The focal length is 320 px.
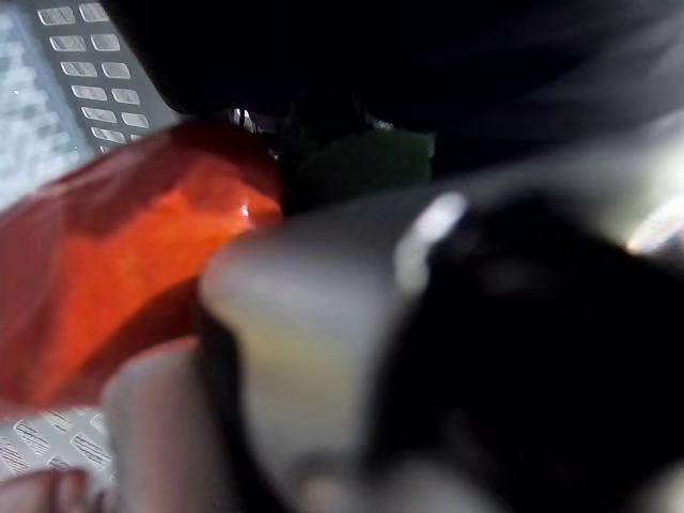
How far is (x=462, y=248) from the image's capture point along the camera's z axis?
0.065m

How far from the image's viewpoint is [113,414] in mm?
53

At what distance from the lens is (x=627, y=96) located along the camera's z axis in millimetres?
93

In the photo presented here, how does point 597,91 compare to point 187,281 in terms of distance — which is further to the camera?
point 597,91

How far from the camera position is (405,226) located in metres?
0.067

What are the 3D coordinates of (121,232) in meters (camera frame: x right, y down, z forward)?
(-0.046, -0.007, 0.065)

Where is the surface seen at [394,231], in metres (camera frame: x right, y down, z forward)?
(0.009, -0.008, 0.067)

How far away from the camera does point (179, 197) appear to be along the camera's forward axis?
69mm

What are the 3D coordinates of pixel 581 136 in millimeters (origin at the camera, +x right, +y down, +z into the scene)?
(72, -41, 102)

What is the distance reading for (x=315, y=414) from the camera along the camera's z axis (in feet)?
0.192

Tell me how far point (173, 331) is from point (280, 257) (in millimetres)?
26

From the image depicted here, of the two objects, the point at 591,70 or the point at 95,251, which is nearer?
the point at 95,251

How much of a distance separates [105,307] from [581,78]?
13.2cm

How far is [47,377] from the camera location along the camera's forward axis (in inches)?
2.50

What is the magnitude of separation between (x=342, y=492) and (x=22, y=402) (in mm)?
73

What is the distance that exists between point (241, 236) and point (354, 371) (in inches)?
1.51

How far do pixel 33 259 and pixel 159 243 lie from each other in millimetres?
27

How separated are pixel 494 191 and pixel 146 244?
80mm

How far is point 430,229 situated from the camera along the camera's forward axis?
0.066 meters

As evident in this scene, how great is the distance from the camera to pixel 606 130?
0.329 ft
